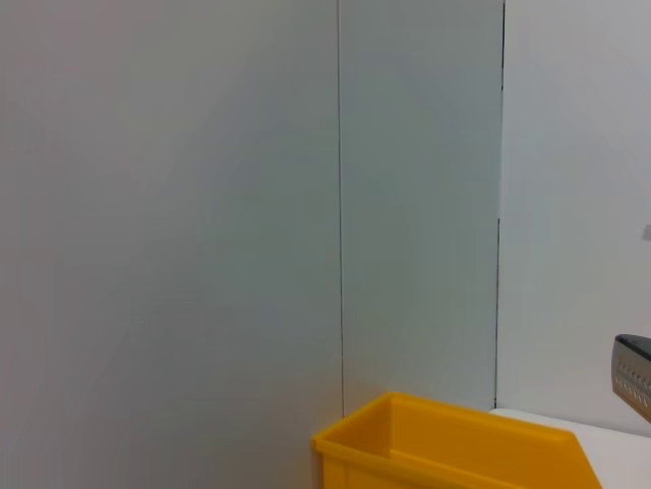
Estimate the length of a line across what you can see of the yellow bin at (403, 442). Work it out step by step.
Physical size ≈ 22.8 cm
Edge pixels: (312, 440), (577, 440)
Size in the image = 577 - 312 = 265 px
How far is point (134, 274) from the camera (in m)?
0.372
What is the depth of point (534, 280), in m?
0.868
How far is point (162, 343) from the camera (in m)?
0.393
